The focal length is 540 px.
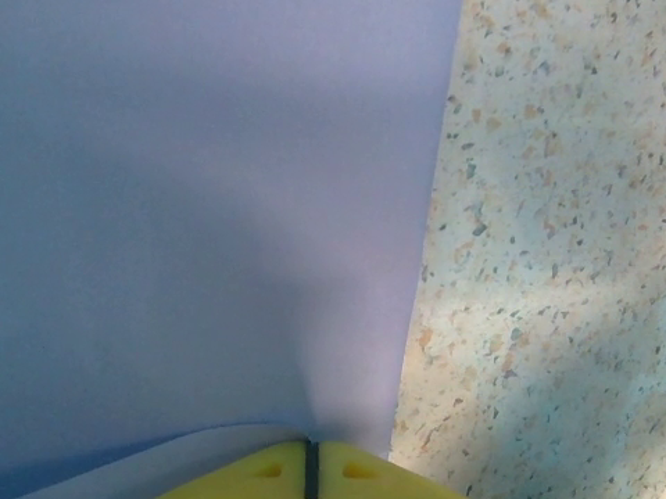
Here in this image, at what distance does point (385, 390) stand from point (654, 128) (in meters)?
0.085

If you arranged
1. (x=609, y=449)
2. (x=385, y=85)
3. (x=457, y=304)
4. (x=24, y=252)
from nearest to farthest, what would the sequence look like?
(x=24, y=252)
(x=385, y=85)
(x=457, y=304)
(x=609, y=449)

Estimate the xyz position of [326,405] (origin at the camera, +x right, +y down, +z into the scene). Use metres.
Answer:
(-0.001, 0.027, 0.094)

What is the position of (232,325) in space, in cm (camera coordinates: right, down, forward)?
(-1.5, 1.1, 8.0)

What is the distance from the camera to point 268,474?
0.077 m

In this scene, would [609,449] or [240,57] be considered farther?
[609,449]

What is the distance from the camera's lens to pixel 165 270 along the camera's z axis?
0.073 metres

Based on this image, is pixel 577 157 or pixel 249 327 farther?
pixel 577 157

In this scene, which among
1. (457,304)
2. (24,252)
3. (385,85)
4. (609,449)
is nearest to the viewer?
(24,252)

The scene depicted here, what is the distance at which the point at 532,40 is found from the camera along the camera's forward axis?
97mm

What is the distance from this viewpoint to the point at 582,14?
4.04 inches

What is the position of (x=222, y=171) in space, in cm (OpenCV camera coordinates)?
(-1.5, -1.1, 7.3)

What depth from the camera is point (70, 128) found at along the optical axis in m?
0.062

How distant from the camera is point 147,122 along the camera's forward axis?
2.62 inches

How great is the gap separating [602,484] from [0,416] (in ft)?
0.510

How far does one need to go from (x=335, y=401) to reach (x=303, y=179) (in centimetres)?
4.0

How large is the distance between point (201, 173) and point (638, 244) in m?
0.109

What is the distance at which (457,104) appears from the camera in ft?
0.302

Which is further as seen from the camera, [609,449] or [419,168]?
[609,449]

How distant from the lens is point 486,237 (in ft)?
0.340

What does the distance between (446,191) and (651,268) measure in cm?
7.6

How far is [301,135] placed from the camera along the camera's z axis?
0.078 meters

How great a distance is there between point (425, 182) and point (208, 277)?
0.040 meters
